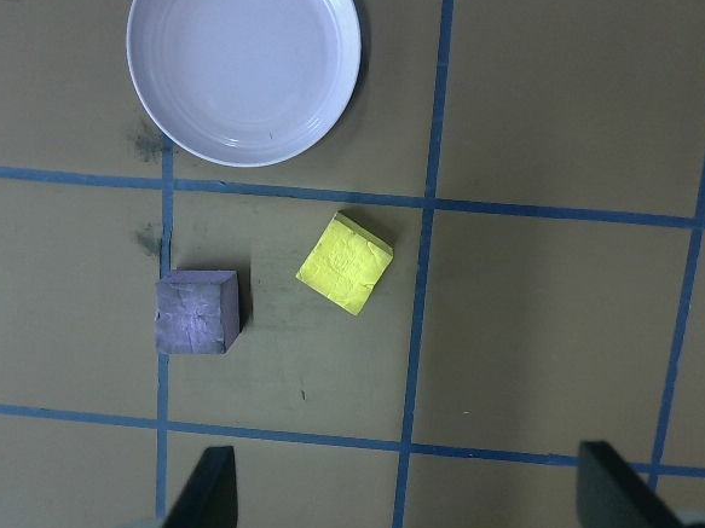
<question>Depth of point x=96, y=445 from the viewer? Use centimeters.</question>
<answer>~57.2 centimeters.</answer>
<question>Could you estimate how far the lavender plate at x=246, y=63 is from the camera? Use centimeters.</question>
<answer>~49.4 centimeters.</answer>
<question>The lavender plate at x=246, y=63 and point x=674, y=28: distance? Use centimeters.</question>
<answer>~37.2 centimeters.</answer>
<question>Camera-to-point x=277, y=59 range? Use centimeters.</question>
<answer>~49.1 centimeters.</answer>
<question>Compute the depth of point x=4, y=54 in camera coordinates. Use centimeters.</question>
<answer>~50.9 centimeters.</answer>
